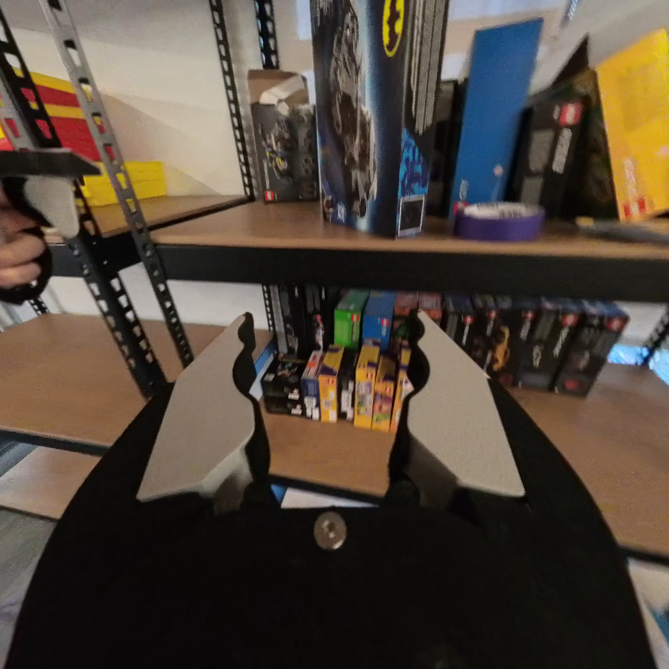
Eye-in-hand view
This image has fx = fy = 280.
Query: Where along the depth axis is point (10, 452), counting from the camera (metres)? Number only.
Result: 1.493
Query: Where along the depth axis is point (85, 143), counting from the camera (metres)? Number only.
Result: 0.849
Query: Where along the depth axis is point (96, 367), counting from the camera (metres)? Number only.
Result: 1.005
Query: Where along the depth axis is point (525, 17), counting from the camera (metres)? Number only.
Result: 0.635
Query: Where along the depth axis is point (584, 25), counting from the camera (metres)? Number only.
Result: 0.530
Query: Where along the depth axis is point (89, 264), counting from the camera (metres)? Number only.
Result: 0.434
